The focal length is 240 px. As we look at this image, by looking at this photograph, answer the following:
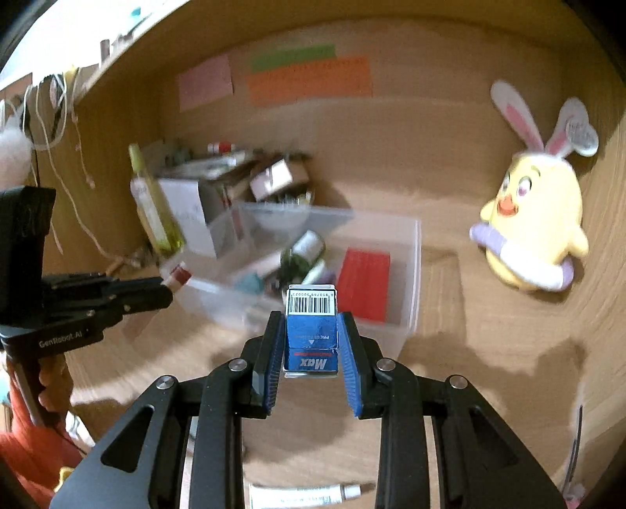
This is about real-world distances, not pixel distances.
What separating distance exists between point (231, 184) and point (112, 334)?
0.983 ft

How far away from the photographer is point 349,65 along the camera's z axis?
0.264 metres

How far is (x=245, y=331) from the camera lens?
25.1 cm

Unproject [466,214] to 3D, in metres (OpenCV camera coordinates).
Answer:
(0.262, -0.076, 0.335)

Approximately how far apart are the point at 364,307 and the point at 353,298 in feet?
0.050

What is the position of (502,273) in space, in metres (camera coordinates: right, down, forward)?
(0.243, 0.017, 0.230)

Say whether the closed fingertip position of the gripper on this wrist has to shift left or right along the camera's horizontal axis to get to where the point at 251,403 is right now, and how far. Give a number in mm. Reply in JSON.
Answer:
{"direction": "left", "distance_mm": 19}

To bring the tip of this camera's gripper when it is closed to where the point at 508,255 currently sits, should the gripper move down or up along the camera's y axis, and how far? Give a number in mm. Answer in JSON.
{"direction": "up", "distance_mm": 41}

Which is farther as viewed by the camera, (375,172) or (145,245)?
(145,245)

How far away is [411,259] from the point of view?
26.0cm

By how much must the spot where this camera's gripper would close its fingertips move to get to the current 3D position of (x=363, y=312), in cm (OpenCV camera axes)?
(5.1, 1.3, 9.2)

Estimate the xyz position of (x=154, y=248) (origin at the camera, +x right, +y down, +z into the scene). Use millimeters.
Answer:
(-302, -24, 406)

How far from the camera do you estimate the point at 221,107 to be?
0.370 m

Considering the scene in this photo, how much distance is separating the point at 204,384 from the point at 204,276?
244 millimetres

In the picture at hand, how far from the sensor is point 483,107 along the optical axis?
0.224 m

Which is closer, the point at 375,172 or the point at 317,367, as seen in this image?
the point at 317,367

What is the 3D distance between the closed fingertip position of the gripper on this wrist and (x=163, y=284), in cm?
12.3

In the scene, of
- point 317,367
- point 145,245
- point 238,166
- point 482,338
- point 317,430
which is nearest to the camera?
point 317,367

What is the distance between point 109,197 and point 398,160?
548 mm

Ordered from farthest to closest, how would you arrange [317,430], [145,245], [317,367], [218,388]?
1. [145,245]
2. [317,430]
3. [317,367]
4. [218,388]

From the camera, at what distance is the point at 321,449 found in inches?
5.92

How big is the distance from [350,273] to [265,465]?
21.2 cm

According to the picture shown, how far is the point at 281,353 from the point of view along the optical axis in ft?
0.326

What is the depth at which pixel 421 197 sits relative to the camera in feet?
1.160

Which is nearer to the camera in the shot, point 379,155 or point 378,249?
point 378,249

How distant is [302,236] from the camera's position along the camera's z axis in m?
0.312

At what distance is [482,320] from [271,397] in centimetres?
25.7
